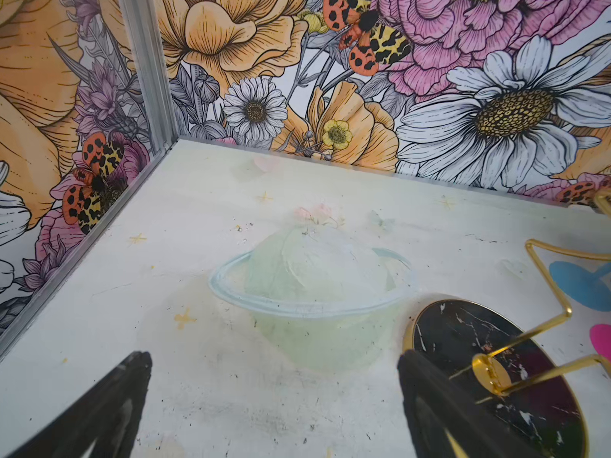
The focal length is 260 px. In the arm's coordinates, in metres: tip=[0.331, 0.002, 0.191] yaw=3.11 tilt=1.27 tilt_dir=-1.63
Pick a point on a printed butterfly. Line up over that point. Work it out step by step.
Printed butterfly: at (89, 199)
Spot straight below the gripper: (255, 449)
Error right in the picture ≈ -0.269 m
Error up in the picture ≈ 0.279 m
Picture right, in the arm's axes = (cos(yaw), sin(yaw)) = (cos(3.11), sin(3.11)) = (-1.000, 0.032)
Picture up, in the arm's axes = (-sin(yaw), cos(yaw)) = (-0.032, -1.000)
Move = error right × picture right + error up × picture up = -0.269 × (-1.000, 0.032) + 0.279 × (-0.032, -1.000) = (0.260, -0.288) m
Target = tip + move = (0.331, 0.002) + (0.260, -0.288) = (0.591, -0.286) m
Distance to move = √(0.260² + (-0.288)²) = 0.388 m
Lined up before moving (within 0.02 m)? 0.388 ≥ 0.02, so no
